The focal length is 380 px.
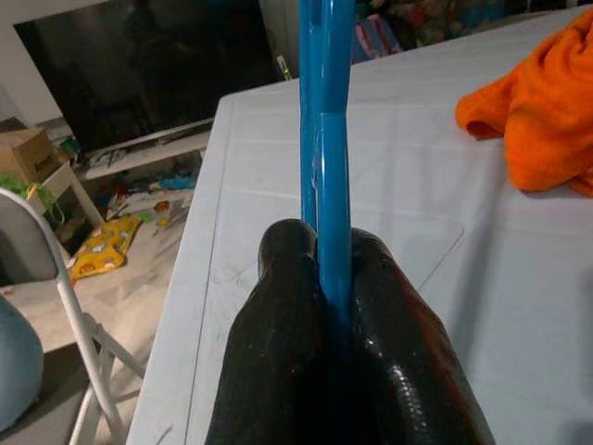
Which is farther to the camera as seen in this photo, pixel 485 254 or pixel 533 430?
pixel 485 254

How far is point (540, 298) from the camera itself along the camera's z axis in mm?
182

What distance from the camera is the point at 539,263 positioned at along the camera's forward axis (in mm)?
200

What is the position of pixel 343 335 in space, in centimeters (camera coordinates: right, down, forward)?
(0.8, 2.0, 6.6)

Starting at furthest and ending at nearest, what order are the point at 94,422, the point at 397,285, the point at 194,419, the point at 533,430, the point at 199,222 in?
the point at 94,422 → the point at 199,222 → the point at 194,419 → the point at 533,430 → the point at 397,285

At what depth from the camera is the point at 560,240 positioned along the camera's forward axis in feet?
0.687

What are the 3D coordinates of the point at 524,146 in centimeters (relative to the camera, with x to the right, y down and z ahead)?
(14.7, -5.1, 24.4)

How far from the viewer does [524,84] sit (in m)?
0.259

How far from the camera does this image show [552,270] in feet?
0.636

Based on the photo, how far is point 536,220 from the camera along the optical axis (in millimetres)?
228

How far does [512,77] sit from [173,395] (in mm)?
371

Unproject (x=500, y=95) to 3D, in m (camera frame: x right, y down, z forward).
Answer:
(0.180, -0.114, 0.334)

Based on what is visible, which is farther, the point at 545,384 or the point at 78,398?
the point at 78,398

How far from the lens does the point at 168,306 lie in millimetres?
240

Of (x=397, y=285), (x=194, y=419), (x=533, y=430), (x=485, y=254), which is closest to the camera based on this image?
(x=397, y=285)

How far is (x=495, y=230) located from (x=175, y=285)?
8.27 inches

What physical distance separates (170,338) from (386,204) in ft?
0.567

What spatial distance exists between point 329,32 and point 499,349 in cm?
15.5

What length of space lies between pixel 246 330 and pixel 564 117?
0.241 m

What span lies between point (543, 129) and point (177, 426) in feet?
0.864

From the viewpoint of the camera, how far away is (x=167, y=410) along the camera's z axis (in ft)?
0.578

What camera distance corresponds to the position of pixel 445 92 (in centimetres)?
46.5

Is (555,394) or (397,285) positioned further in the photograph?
(555,394)
